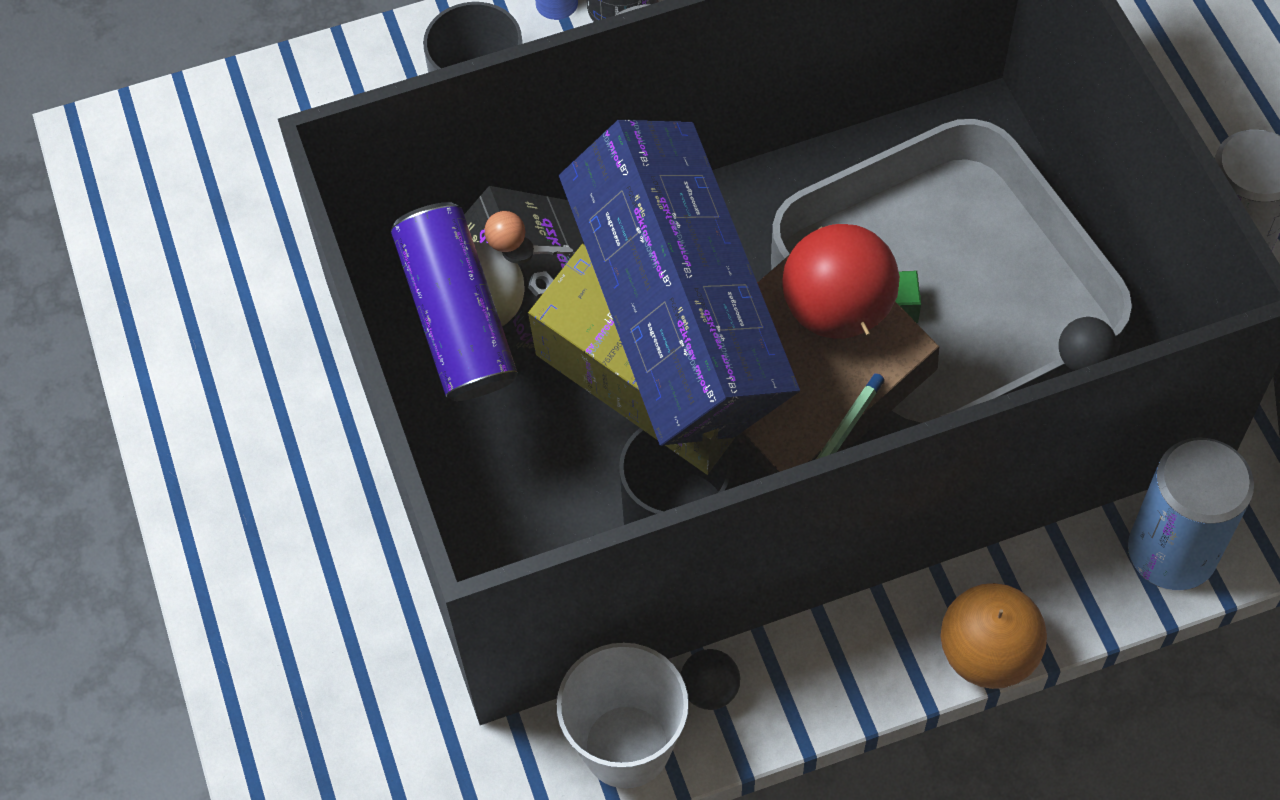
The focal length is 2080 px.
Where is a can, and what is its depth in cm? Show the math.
Position in the image: (1190, 513)
Edge pixels: (1147, 493), (1232, 535)
Span in the image = sqrt((1232 - 1147)^2 + (535 - 493)^2) = 95 px
Physical span: about 6.4 cm
Distance from the camera = focal length * physical span / span in the image = 2080 * 6.4 / 95 = 140.1 cm
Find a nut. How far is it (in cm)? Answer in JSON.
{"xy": [533, 284], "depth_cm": 153.8}
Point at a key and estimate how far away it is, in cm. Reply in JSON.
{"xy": [530, 250], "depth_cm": 152.4}
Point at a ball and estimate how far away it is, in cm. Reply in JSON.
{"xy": [504, 231], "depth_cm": 149.7}
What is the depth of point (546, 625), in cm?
138.2
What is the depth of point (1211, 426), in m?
1.504
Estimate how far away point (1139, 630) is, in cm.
151.1
